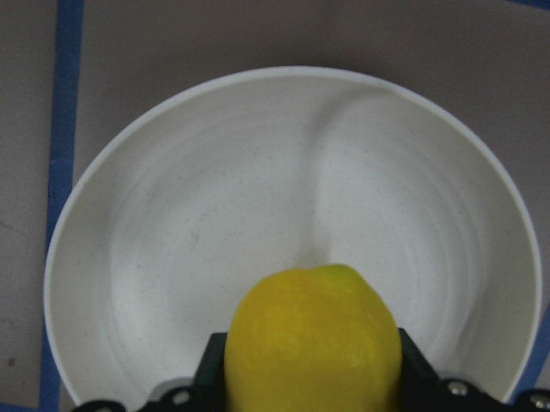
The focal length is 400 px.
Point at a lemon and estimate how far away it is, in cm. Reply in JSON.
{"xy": [314, 343], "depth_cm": 12.2}
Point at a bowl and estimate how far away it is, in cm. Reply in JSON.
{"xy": [262, 172], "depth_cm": 16.6}
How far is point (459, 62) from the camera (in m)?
0.16
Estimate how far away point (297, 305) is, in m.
0.13
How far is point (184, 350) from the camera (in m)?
0.19
